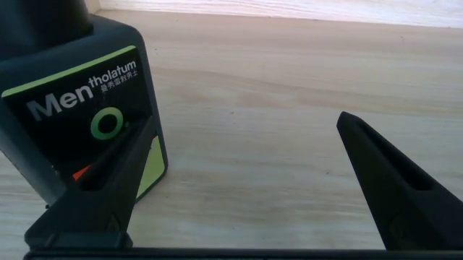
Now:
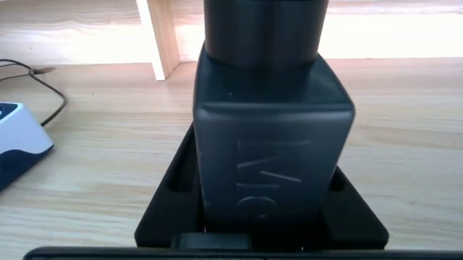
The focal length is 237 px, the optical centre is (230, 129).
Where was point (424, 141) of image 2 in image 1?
[354, 105]
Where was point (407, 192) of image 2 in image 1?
[324, 160]
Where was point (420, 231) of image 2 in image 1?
[329, 206]
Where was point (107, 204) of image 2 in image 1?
out of view
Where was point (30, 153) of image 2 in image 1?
out of view
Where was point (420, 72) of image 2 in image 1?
[364, 36]
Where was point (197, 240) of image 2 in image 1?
on the gripper
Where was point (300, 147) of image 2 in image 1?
on the gripper
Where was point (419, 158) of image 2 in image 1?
hidden
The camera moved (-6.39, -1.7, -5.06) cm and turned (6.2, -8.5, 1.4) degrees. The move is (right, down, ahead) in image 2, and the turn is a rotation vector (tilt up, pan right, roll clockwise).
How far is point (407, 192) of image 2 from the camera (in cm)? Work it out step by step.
Match in image 1: (324, 160)
Lens distortion: small
Without the rotation = (324, 160) rotated by (-6.2, 8.5, -1.4) degrees = (371, 187)
Shift in x = 371 − 407 = -36 px
Pixels from centre = 371 − 230 = 141 px
Depth = (focal length × move right − pixels from centre × move ahead) / shift = (237 × (-6.39) − 141 × (-5.06)) / (-36) = (-1514.43 − (-713.46)) / (-36) = -800.97 / (-36) = 22.2 cm
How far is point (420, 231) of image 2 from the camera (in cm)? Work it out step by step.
Match in image 1: (329, 206)
Lens distortion: small
Without the rotation = (329, 206) rotated by (-6.2, 8.5, -1.4) degrees = (382, 240)
Shift in x = 382 − 420 = -38 px
Pixels from centre = 382 − 230 = 152 px
Depth = (focal length × move right − pixels from centre × move ahead) / shift = (237 × (-6.39) − 152 × (-5.06)) / (-38) = (-1514.43 − (-769.12)) / (-38) = -745.31 / (-38) = 19.6 cm
